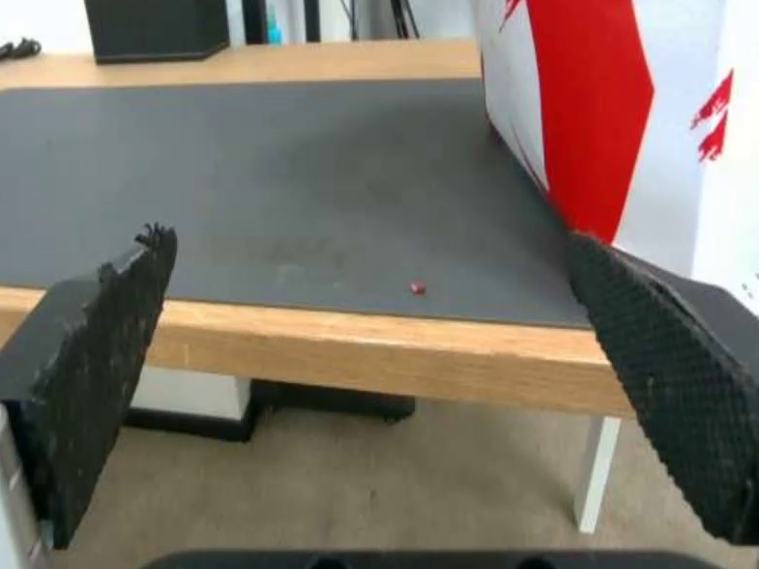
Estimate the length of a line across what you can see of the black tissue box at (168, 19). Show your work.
Physical span: about 22.9 cm
Opposite edges: (90, 27), (226, 14)
Apparent span = sqrt((226 - 90)^2 + (27 - 14)^2) = 137 px
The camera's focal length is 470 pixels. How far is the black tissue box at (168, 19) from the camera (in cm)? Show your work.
Distance = focal length * physical span / apparent span = 470 * 22.9 / 137 = 78.6 cm
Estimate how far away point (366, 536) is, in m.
1.026
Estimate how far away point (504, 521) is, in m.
1.029
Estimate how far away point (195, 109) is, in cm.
55.4
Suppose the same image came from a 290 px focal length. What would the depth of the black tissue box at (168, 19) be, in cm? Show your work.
Distance = focal length * physical span / apparent span = 290 * 22.9 / 137 = 48.5 cm
